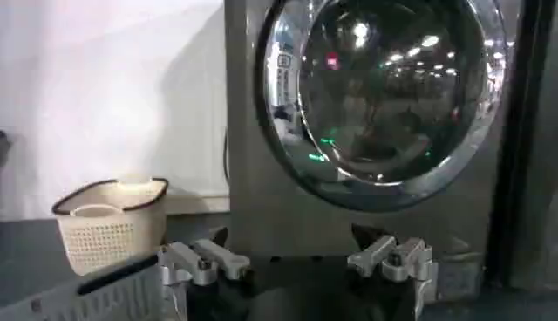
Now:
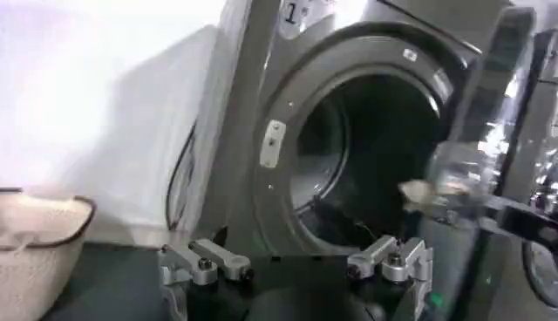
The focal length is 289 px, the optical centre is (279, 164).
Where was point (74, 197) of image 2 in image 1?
[152, 178]
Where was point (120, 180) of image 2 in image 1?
[183, 161]
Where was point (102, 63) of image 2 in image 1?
[148, 68]
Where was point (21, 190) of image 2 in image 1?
[117, 180]
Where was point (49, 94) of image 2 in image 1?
[118, 103]
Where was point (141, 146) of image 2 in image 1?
[193, 129]
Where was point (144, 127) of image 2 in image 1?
[191, 113]
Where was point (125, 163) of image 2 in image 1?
[184, 146]
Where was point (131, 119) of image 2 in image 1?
[180, 109]
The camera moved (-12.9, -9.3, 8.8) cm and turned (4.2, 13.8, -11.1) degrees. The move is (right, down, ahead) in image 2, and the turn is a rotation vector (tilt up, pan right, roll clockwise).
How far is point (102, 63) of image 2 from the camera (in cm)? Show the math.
Match in image 1: (148, 68)
Lens distortion: small
With the camera's turn undone = (148, 68) rotated by (-4.2, -13.8, 11.1) degrees = (81, 46)
Parallax in x = 81 - 102 = -21 px
Pixels from centre = 81 - 279 = -198 px
Depth = (focal length * move right - pixels from centre * move ahead) / parallax = (289 * (-12.9) - (-198) * 8.8) / (-21) = (-3728.1 - (-1742.4)) / (-21) = -1985.7 / (-21) = 94.6 cm
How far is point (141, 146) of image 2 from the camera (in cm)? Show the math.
Match in image 1: (193, 129)
Lens distortion: small
With the camera's turn undone = (193, 129) rotated by (-4.2, -13.8, 11.1) degrees = (119, 123)
Parallax in y = 123 - 146 = -23 px
Pixels from centre = 123 - 164 = -41 px
Depth = (focal length * move down - pixels from centre * move ahead) / parallax = (289 * (-9.3) - (-41) * 8.8) / (-23) = (-2687.7 - (-360.8)) / (-23) = -2326.9 / (-23) = 101.2 cm
